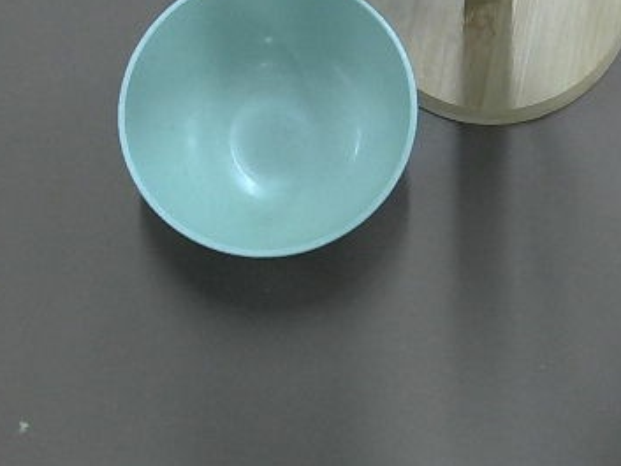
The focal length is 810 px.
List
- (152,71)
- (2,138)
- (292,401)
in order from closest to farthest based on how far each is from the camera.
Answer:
(152,71) < (292,401) < (2,138)

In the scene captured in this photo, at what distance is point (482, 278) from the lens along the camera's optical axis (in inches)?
15.78

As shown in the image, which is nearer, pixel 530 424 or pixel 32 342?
pixel 530 424

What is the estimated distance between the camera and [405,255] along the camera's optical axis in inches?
15.99

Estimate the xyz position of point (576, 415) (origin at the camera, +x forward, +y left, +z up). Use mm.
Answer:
(389, -127, -88)

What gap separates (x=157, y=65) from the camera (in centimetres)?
38.0

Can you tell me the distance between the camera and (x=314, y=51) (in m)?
0.399

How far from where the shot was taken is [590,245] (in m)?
0.397

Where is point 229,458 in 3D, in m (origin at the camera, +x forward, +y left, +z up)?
(0.403, 0.038, -0.107)

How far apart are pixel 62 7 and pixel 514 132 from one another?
249mm

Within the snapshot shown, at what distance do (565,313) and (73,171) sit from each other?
0.259m

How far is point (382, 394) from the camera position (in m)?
0.399

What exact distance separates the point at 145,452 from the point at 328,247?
0.433ft

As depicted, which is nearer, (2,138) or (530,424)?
(530,424)

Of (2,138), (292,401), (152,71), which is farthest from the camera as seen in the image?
(2,138)

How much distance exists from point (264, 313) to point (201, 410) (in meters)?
0.055

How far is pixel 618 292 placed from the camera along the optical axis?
0.393 m

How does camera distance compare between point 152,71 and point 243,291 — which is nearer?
point 152,71

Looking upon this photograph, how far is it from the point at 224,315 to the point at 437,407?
0.113 meters

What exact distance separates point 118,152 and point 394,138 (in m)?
0.149

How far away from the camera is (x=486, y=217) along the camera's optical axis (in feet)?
1.326

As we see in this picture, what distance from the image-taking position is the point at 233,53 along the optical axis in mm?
401

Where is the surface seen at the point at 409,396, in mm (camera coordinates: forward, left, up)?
(398, -48, -79)
